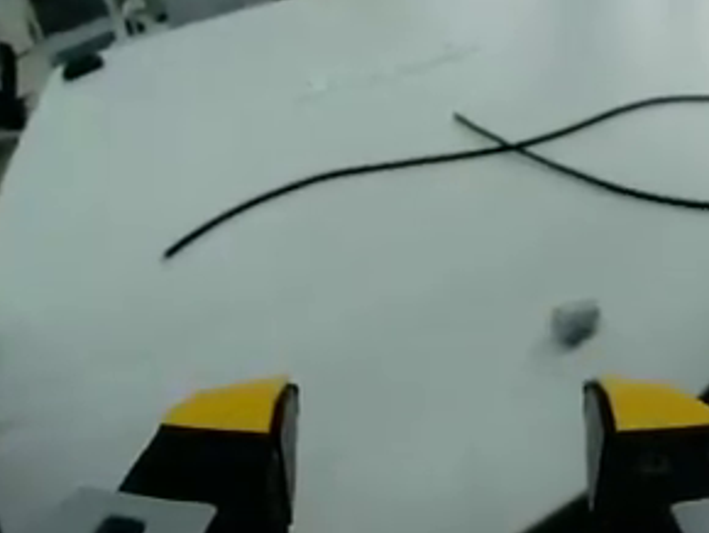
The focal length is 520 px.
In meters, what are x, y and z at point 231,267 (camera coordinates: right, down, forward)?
(-0.103, 0.004, 0.424)

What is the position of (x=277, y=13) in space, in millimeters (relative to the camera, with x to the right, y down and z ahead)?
(-179, -525, 998)

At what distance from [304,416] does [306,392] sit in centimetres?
1.8

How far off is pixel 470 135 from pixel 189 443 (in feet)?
1.592

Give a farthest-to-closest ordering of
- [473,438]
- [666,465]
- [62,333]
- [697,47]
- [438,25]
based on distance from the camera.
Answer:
[438,25], [697,47], [62,333], [473,438], [666,465]

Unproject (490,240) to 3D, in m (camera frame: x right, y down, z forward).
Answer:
(0.107, -0.019, 0.399)

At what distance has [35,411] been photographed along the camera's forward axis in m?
0.330

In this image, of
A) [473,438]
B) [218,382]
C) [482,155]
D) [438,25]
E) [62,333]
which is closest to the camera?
[473,438]

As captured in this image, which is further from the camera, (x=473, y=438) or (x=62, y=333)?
(x=62, y=333)

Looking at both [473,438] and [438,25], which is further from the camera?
[438,25]

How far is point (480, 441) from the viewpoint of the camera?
27.9 cm

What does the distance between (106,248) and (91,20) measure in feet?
7.062

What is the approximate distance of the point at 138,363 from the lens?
1.180 ft

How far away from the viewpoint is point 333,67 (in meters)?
0.716

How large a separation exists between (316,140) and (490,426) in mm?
378

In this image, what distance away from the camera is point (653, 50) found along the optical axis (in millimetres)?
627

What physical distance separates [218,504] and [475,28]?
0.844 meters

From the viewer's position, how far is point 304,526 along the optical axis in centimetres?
25.8

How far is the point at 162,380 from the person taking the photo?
0.346m

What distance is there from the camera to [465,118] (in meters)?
0.548

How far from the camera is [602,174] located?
433 millimetres

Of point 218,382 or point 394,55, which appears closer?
point 218,382

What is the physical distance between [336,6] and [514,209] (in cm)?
77.2
